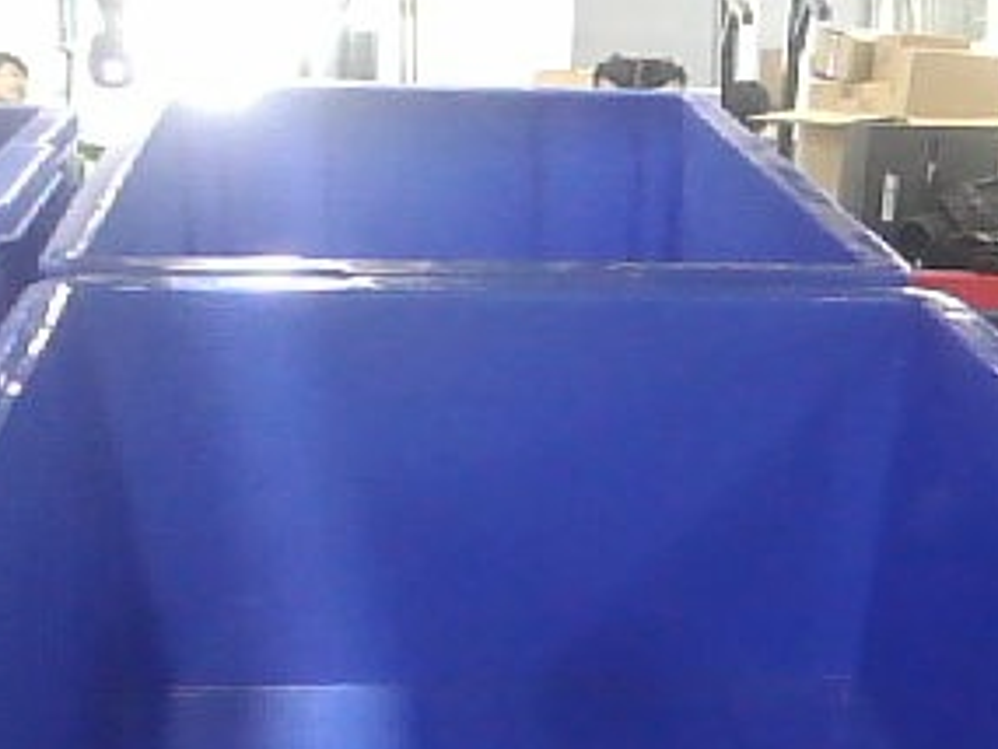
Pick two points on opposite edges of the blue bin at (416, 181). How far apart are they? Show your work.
Real size ≈ 34.5 cm
Endpoints: (100, 177), (811, 186)
Size in the image = √((811 − 100)² + (186 − 177)²) = 711 px
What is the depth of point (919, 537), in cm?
66.4
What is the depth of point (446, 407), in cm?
67.4
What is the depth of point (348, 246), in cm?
110.1
